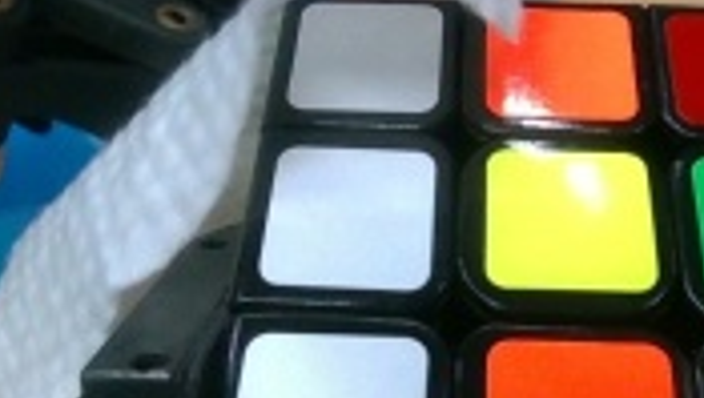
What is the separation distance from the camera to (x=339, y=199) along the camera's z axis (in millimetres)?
85

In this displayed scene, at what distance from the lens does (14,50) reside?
0.11 m

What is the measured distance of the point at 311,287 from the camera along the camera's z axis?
8.0 cm

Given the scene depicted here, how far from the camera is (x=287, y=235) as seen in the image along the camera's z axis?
0.08 metres

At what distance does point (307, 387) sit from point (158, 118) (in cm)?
5.2

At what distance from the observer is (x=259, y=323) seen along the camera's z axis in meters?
0.08

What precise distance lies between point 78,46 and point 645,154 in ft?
0.24

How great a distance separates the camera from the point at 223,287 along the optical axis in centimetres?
8.4

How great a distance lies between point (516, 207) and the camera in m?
0.08

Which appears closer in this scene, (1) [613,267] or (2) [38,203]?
(1) [613,267]

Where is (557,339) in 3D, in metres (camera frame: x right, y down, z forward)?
(0.018, 0.012, 0.075)

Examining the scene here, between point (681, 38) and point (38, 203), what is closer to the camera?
point (681, 38)

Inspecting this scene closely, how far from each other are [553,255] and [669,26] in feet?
0.10

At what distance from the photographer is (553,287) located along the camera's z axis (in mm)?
77

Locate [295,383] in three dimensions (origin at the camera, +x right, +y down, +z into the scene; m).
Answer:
(-0.005, 0.016, 0.075)

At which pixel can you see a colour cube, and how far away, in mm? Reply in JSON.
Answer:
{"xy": [561, 263], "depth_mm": 78}
